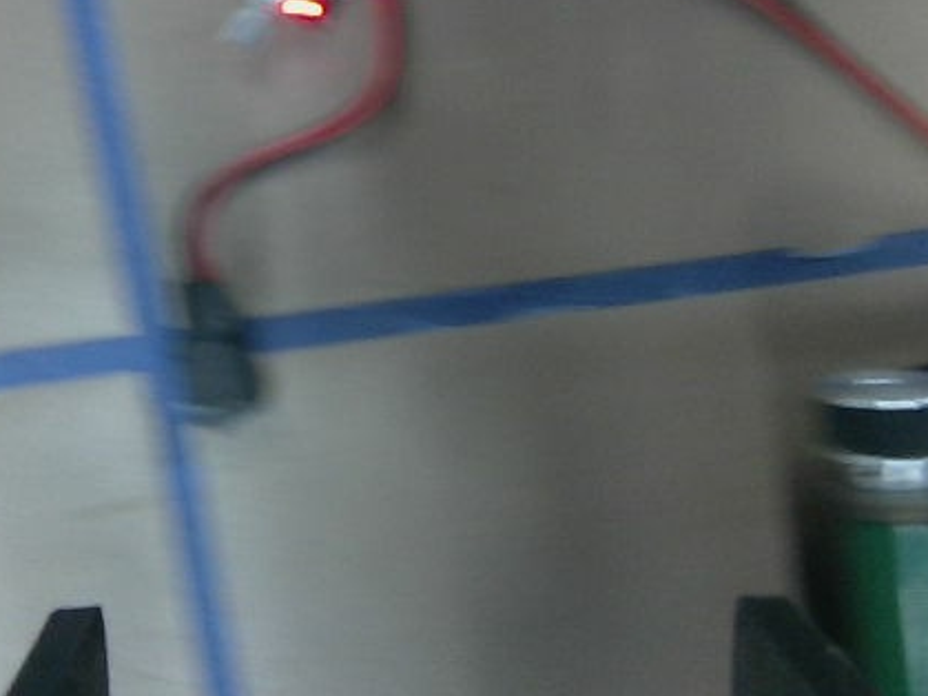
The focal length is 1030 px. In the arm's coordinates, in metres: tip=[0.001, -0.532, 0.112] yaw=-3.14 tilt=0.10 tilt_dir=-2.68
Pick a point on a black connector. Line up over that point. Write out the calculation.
Black connector: at (220, 373)
Where the gripper would land: (341, 439)
Error right in the image ~ -0.032 m
Error up in the image ~ 0.019 m
Image right, in the arm's axes = (cos(yaw), sin(yaw)) = (cos(-3.14), sin(-3.14)) = (-1.000, -0.002)
Image up, in the arm's axes = (-sin(yaw), cos(yaw)) = (0.002, -1.000)
Move = error right * image right + error up * image up = -0.032 * (-1.000, -0.002) + 0.019 * (0.002, -1.000) = (0.032, -0.019) m
Goal = tip + move = (0.001, -0.532) + (0.032, -0.019) = (0.033, -0.551) m
Length of the move = sqrt(0.032**2 + (-0.019)**2) = 0.037 m
Lined up before moving (within 0.02 m)? 0.037 >= 0.02, so no
